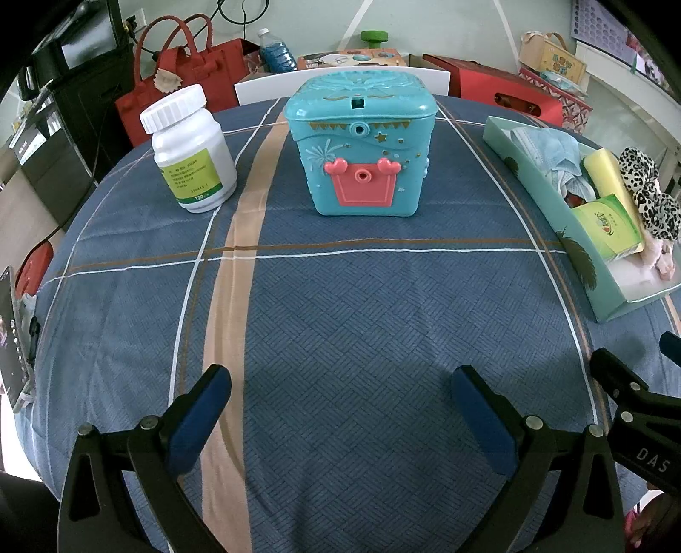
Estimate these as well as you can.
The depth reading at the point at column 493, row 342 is twelve centimetres.
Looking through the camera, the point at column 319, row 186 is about fifteen centimetres away.
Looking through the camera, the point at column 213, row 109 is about thirty-eight centimetres away.
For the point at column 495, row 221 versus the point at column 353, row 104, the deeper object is the point at column 495, row 221.
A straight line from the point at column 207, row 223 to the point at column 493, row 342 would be twenty-one centimetres long.
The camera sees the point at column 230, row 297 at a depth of fourteen centimetres.
